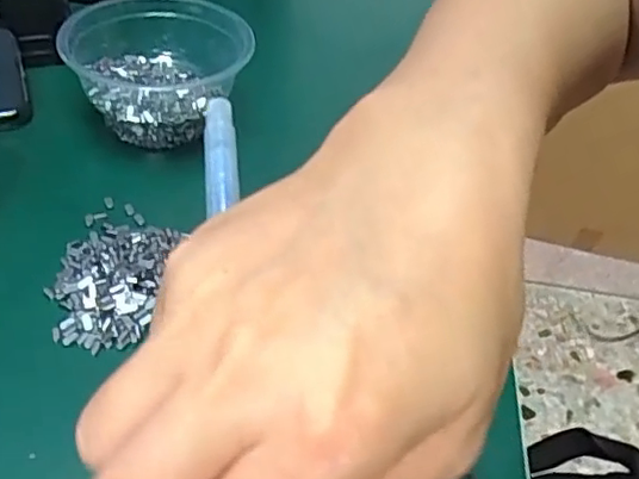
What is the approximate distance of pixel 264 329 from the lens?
0.487 feet

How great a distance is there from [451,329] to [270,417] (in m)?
0.043

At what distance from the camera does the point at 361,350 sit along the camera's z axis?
146 millimetres

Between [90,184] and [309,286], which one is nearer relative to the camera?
[309,286]

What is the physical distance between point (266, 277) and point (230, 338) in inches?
0.68

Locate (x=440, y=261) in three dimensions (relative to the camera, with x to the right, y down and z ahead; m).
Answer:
(0.026, 0.005, 0.162)

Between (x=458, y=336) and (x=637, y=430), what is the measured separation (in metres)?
1.293

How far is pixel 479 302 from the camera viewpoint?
0.161m

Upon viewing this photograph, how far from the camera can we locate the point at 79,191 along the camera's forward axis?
0.424 metres

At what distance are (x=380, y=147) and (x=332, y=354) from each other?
65 millimetres

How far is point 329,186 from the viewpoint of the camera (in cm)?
17.5

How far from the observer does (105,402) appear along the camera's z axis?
0.541ft

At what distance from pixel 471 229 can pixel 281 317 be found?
5.0 centimetres

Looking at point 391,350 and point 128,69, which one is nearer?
point 391,350

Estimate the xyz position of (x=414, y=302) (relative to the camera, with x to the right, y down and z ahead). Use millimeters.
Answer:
(20, 14, 155)

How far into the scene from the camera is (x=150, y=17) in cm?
45.0

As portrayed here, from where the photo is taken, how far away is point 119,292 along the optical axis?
32.6 cm

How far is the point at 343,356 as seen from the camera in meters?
0.144

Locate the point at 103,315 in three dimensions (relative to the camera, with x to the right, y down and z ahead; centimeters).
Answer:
(-10.0, 3.5, 32.0)

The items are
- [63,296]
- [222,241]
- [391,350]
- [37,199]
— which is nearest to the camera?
[391,350]

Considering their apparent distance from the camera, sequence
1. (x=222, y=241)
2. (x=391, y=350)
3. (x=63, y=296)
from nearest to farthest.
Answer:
(x=391, y=350), (x=222, y=241), (x=63, y=296)

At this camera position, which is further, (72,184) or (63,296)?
(72,184)
